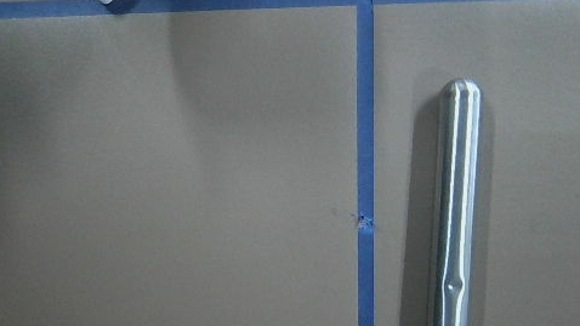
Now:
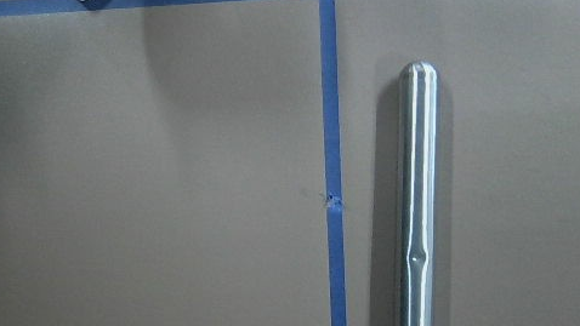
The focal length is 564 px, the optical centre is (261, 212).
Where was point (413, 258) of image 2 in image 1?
[448, 286]
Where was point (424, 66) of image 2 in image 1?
[467, 84]
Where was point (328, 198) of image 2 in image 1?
[359, 218]
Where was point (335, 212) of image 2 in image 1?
[366, 234]
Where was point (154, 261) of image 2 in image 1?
[176, 279]
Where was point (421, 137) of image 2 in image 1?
[461, 159]
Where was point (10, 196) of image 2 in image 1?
[26, 208]
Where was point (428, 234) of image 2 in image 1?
[465, 261]
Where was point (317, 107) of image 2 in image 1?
[351, 123]
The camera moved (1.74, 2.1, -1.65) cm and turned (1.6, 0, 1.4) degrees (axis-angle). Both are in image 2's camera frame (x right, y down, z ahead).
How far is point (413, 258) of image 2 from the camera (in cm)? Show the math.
Same point in image 1: (448, 286)
Lens distortion: small
Without the rotation = (448, 286) rotated by (-1.6, 0, -1.4) degrees = (451, 297)
Shift in y = 297 - 258 = 39 px
Pixels from centre = 297 - 212 = 85 px
Depth = (focal length × move down - pixels from centre × move ahead) / shift = (564 × 2.1 - 85 × (-1.65)) / 39 = (1184.4 - (-140.25)) / 39 = 1324.65 / 39 = 34.0 cm
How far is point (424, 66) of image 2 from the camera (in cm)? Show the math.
Same point in image 1: (467, 84)
Lens distortion: small
Without the rotation = (467, 84) rotated by (-1.6, 0, -1.4) degrees = (463, 96)
Shift in x = 463 - 424 = 39 px
Pixels from centre = 463 - 261 = 202 px
Depth = (focal length × move right - pixels from centre × move ahead) / shift = (564 × 1.74 - 202 × (-1.65)) / 39 = (981.36 - (-333.3)) / 39 = 1314.66 / 39 = 33.7 cm
